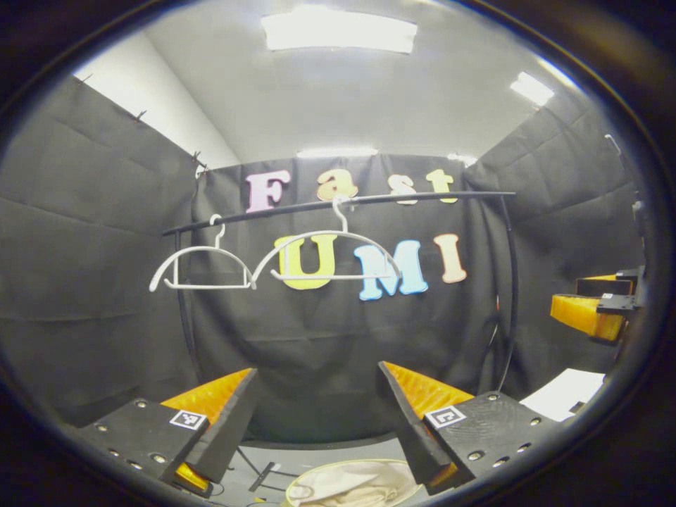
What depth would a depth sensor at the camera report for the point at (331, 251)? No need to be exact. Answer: 108 centimetres
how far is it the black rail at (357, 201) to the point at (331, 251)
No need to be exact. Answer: 62 centimetres
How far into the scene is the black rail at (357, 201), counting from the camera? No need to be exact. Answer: 48 centimetres
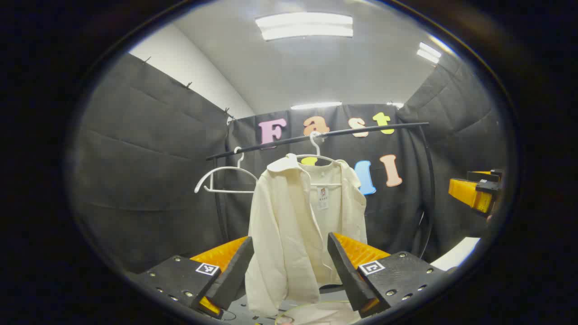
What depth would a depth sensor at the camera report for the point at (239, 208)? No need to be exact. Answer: 104 centimetres
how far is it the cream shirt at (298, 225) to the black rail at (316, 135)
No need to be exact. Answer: 33 centimetres
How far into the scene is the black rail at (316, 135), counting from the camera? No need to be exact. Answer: 49 centimetres
